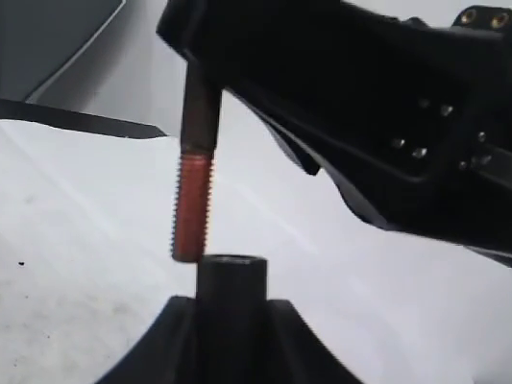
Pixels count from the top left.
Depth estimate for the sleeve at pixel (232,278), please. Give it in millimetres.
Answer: Approximately 108 mm
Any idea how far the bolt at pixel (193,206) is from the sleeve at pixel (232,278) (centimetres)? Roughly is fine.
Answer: Approximately 2 cm
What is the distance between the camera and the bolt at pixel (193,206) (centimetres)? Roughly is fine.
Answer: Approximately 11 cm
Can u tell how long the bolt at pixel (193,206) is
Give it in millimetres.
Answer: Approximately 42 mm
